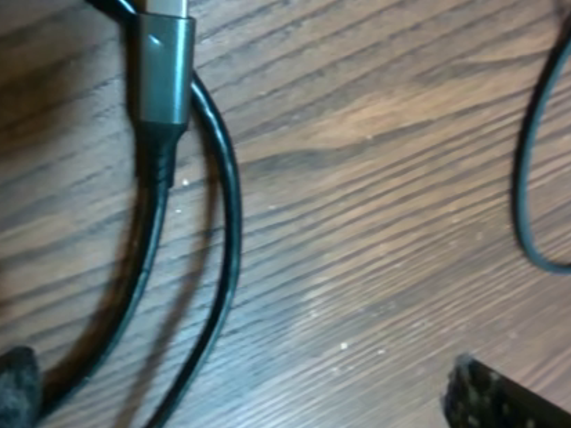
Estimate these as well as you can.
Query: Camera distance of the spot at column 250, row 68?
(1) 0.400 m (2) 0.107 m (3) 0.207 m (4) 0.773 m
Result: (2) 0.107 m
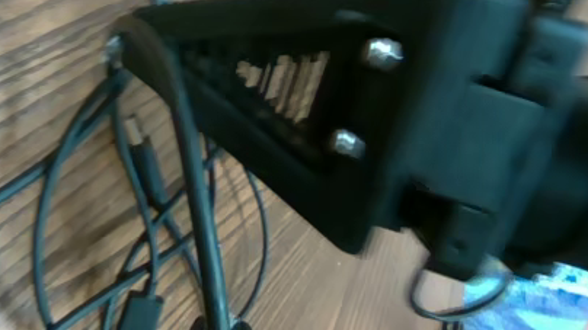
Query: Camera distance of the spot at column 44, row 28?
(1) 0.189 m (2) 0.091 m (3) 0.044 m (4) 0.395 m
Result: (1) 0.189 m
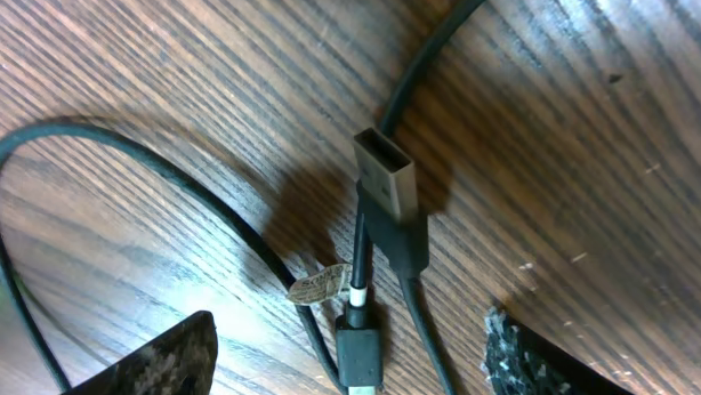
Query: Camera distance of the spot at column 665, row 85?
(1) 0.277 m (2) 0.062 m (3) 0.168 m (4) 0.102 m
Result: (2) 0.062 m
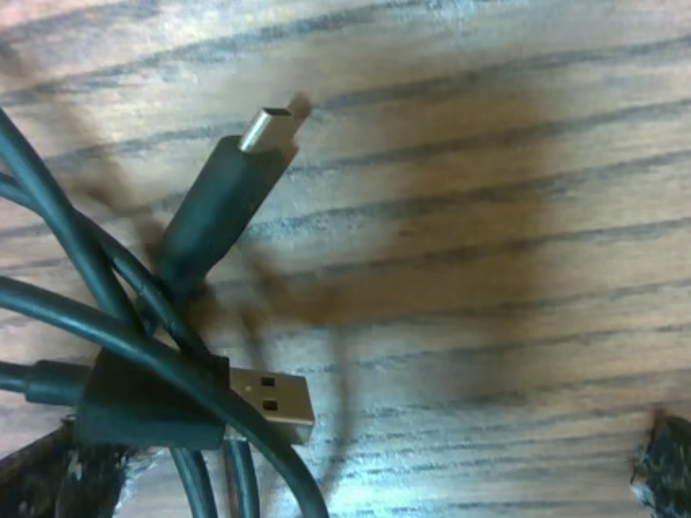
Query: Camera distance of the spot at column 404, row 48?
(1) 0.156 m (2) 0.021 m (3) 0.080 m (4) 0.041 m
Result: (3) 0.080 m
